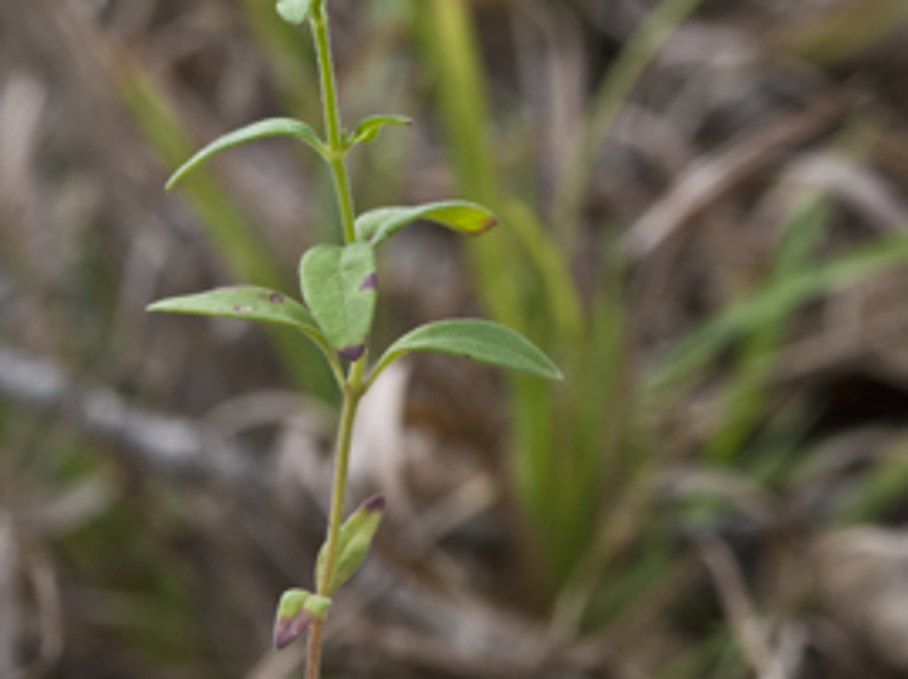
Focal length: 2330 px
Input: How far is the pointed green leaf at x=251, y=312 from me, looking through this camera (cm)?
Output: Looks like 21.7 centimetres.
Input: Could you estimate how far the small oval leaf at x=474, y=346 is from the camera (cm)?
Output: The small oval leaf at x=474, y=346 sits about 21.9 centimetres away.
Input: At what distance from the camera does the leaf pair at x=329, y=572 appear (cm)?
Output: Around 22.6 centimetres.
